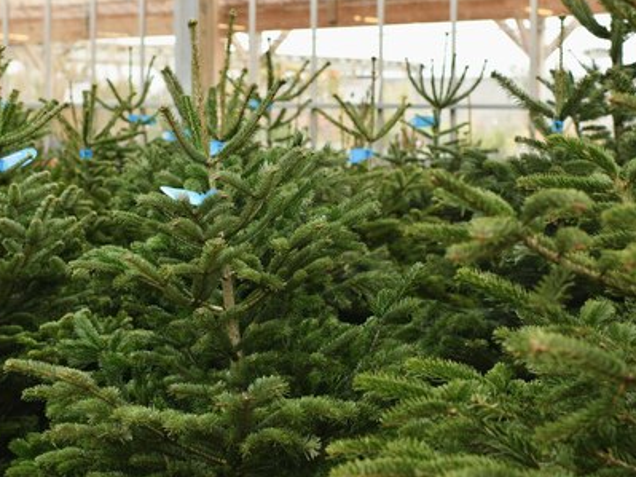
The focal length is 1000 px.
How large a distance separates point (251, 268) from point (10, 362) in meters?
0.88

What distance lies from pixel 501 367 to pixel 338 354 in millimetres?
1098

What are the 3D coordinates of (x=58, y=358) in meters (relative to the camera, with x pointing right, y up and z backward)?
(-1.10, -0.51, -4.24)

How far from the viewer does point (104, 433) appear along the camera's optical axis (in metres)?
3.34

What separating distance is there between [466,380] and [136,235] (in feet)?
11.2

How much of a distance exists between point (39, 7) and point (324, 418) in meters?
12.3

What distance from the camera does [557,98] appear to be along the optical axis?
6.04 m

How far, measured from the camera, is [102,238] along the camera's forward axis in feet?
18.6

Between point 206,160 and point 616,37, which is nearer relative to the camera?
point 206,160

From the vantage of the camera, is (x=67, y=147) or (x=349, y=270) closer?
(x=349, y=270)

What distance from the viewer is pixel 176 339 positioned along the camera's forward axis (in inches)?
150

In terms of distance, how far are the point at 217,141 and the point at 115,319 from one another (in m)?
0.85

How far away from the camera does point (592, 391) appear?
2.33 metres

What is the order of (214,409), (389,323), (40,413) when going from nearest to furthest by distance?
(214,409) < (389,323) < (40,413)

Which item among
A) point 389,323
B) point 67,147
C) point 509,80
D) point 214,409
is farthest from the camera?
point 67,147

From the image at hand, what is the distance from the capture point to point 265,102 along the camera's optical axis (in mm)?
3927

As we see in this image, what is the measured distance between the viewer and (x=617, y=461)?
215 centimetres

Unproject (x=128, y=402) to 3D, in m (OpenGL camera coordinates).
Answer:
(-0.65, -0.56, -3.43)

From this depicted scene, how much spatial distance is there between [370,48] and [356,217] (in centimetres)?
802

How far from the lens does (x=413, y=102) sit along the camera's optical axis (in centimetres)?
1162

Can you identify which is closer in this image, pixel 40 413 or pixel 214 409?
pixel 214 409

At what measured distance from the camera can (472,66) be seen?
1094 centimetres

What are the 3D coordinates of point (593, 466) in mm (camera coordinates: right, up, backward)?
(613, -506, -2219)
